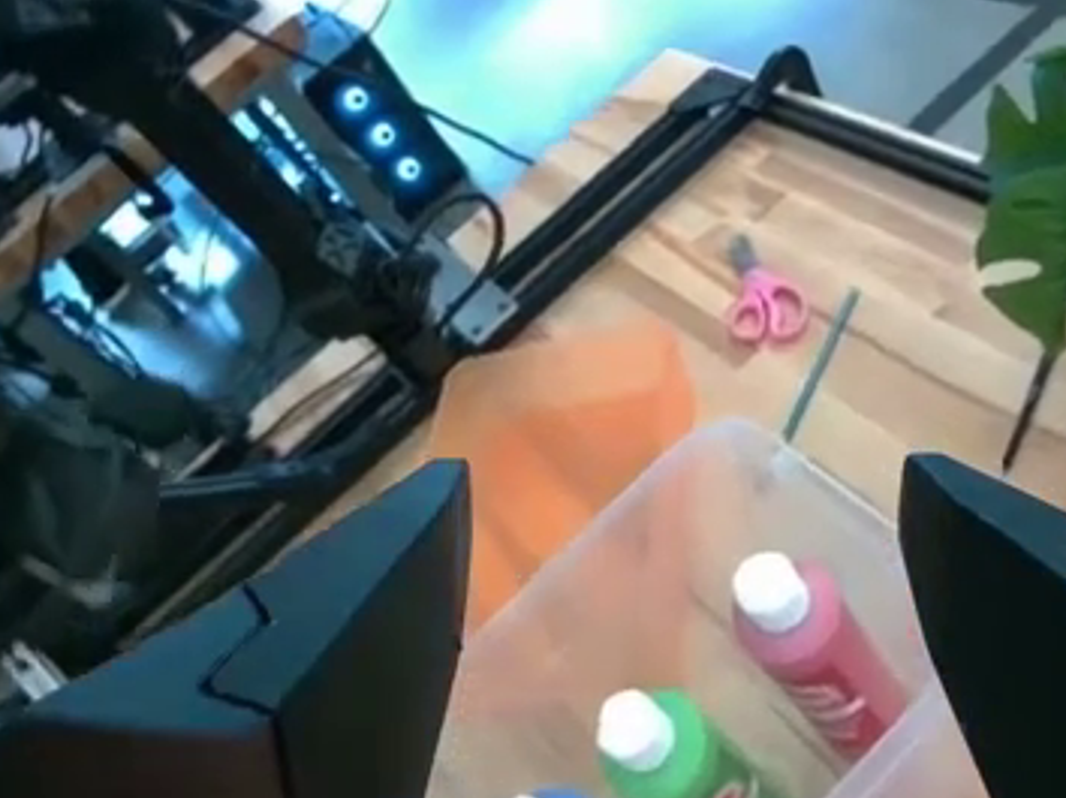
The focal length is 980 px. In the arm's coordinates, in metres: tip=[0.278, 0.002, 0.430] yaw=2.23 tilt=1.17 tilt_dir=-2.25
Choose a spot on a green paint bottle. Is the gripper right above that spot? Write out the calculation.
Green paint bottle: pixel (682, 772)
Spot straight below the gripper: below the picture
Error right in the picture ≈ -0.141 m
Error up in the picture ≈ 0.086 m
Picture right, in the arm's axes = (cos(yaw), sin(yaw)) = (cos(2.23), sin(2.23)) = (-0.612, 0.790)
Picture up, in the arm's axes = (-sin(yaw), cos(yaw)) = (-0.790, -0.612)
Move = error right × picture right + error up × picture up = -0.141 × (-0.612, 0.790) + 0.086 × (-0.790, -0.612) = (0.018, -0.164) m
Goal = tip + move = (0.278, 0.002) + (0.018, -0.164) = (0.296, -0.162) m
Distance to move = √(0.018² + (-0.164)²) = 0.165 m
Lined up (within 0.02 m)? 0.165 ≥ 0.02, so no
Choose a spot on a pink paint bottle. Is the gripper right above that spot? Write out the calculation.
Pink paint bottle: pixel (802, 636)
Spot straight below the gripper: below the picture
Error right in the picture ≈ -0.083 m
Error up in the picture ≈ 0.134 m
Picture right, in the arm's axes = (cos(yaw), sin(yaw)) = (cos(2.23), sin(2.23)) = (-0.612, 0.790)
Picture up, in the arm's axes = (-sin(yaw), cos(yaw)) = (-0.790, -0.612)
Move = error right × picture right + error up × picture up = -0.083 × (-0.612, 0.790) + 0.134 × (-0.790, -0.612) = (-0.055, -0.148) m
Goal = tip + move = (0.278, 0.002) + (-0.055, -0.148) = (0.223, -0.146) m
Distance to move = √((-0.055)² + (-0.148)²) = 0.158 m
Lined up (within 0.02 m)? 0.158 ≥ 0.02, so no
